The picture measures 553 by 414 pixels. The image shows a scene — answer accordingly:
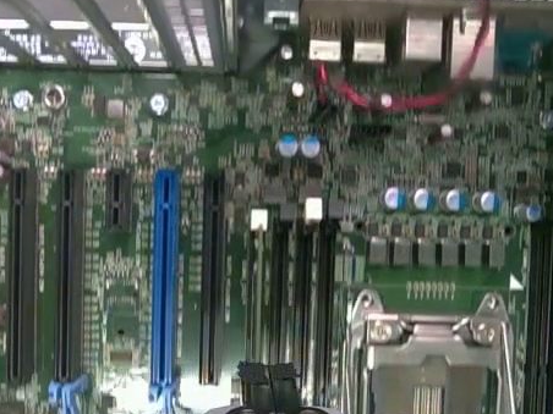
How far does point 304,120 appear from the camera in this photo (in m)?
0.211

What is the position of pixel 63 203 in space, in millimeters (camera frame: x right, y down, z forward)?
(-89, -2, 195)

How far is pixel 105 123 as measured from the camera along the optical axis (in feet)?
0.672

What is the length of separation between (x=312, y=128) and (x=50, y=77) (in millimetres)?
115

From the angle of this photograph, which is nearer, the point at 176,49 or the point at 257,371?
the point at 257,371

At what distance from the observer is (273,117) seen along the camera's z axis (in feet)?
0.691

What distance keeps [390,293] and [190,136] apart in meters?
0.111

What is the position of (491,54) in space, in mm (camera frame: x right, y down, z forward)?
(81, -58, 188)

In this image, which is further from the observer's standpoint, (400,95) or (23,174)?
(400,95)

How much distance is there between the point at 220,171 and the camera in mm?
206

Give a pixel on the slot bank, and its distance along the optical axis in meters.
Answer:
(286, 297), 0.207 meters

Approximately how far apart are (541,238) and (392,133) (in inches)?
3.13

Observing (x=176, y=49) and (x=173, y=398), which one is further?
(x=173, y=398)

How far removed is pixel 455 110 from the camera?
0.217 meters

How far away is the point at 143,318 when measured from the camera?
204 millimetres

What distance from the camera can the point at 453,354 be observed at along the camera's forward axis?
20.9 centimetres

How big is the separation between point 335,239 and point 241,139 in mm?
59

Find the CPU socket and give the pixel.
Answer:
(433,370)

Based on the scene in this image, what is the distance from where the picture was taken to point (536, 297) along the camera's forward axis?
216mm
